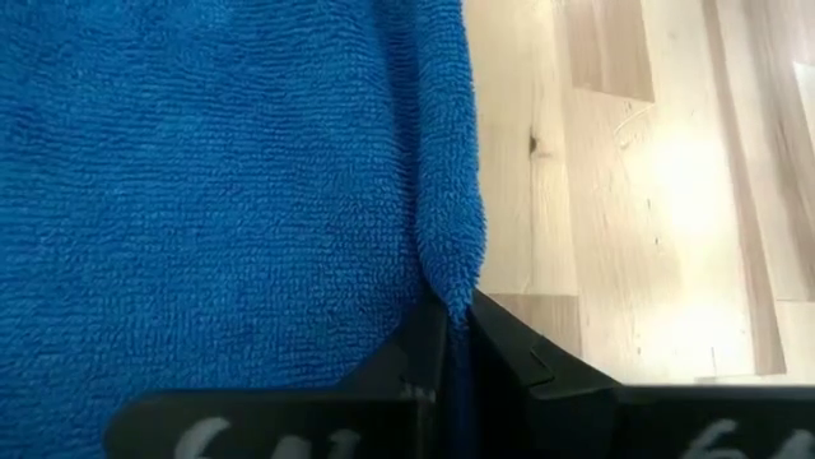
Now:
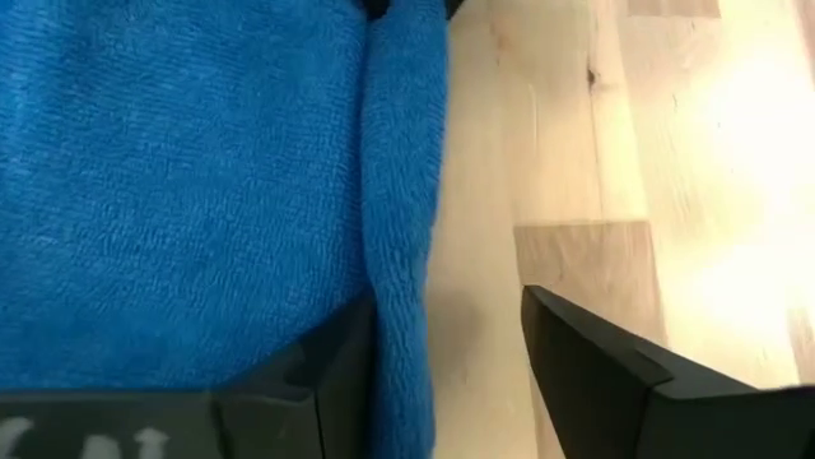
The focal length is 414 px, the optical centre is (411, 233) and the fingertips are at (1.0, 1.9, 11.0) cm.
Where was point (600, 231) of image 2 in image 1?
[529, 303]
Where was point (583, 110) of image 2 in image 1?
[523, 177]
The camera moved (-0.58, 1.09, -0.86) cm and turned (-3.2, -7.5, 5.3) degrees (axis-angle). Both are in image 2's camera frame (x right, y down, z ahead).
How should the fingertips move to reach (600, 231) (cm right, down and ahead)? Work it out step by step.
In image 1: (529, 303)
Lens distortion: small
Without the rotation = (529, 303) rotated by (3.2, 7.5, -5.3) degrees = (594, 268)
Parallax in y = 268 − 231 = 37 px
Pixels from centre = 268 − 233 = 35 px
Depth = (focal length × move down − pixels from centre × move ahead) / parallax = (414 × 1.09 − 35 × (-0.86)) / 37 = (451.26 − (-30.1)) / 37 = 481.36 / 37 = 13.0 cm
Right of the camera = (x − centre x) × depth / focal length = (600 − 411) × 13.0 / 414 = 5.9 cm
Down from the camera = (y − centre y) × depth / focal length = (231 − 233) × 13.0 / 414 = -0.1 cm
From the fingertips = (right, down, depth) − fingertips = (5.9, -0.1, 13.0) − (1.0, 1.9, 11.0) = (4.9, -2.0, 2.0) cm
Is that point where the fingertips would close? no
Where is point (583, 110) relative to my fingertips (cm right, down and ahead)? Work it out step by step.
In image 1: (523, 177)
Lens distortion: small
Without the rotation = (523, 177) rotated by (3.2, 7.5, -5.3) degrees = (578, 137)
Parallax in y = 137 − 110 = 27 px
Pixels from centre = 137 − 233 = -96 px
Depth = (focal length × move down − pixels from centre × move ahead) / parallax = (414 × 1.09 − (-96) × (-0.86)) / 27 = (451.26 − 82.56) / 27 = 368.7 / 27 = 13.7 cm
Right of the camera = (x − centre x) × depth / focal length = (583 − 411) × 13.7 / 414 = 5.7 cm
Down from the camera = (y − centre y) × depth / focal length = (110 − 233) × 13.7 / 414 = -4.1 cm
From the fingertips = (right, down, depth) − fingertips = (5.7, -4.1, 13.7) − (1.0, 1.9, 11.0) = (4.7, -6.0, 2.7) cm
Is that point where the fingertips would close? no
